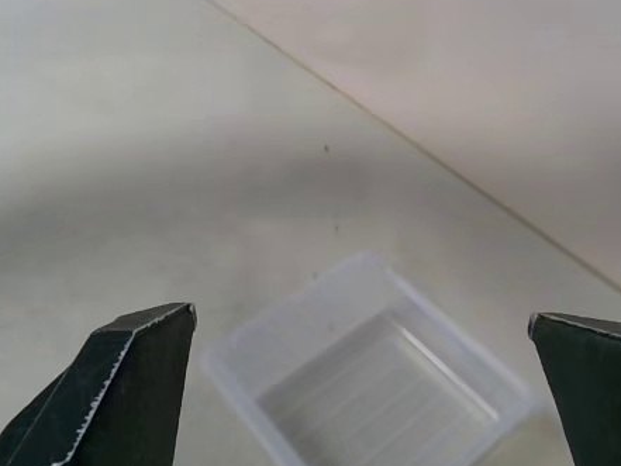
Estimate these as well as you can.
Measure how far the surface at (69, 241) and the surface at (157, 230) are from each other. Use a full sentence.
From the surface at (69, 241) to the surface at (157, 230) it is 4.4 cm.
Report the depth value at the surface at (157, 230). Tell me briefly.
The depth of the surface at (157, 230) is 28.7 cm.
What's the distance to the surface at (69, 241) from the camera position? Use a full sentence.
Relative to the camera, the surface at (69, 241) sits at a depth of 28.3 cm.
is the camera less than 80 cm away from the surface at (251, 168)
Yes
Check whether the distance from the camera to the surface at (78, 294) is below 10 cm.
No
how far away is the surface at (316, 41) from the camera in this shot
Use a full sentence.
The image puts the surface at (316, 41) at a depth of 42.2 cm.
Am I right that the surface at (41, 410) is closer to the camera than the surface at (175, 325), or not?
Yes
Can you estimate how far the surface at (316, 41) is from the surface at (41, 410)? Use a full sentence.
The surface at (41, 410) and the surface at (316, 41) are 39.4 cm apart.
